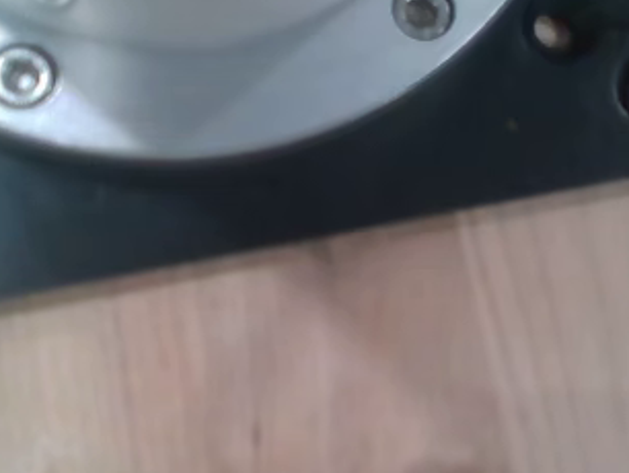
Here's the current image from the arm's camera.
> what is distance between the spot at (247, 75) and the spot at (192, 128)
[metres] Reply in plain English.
roughly 0.020 meters
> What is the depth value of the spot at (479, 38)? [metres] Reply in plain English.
Close to 0.168 meters.
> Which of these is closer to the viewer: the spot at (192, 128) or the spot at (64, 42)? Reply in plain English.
The spot at (64, 42) is the nearer one.
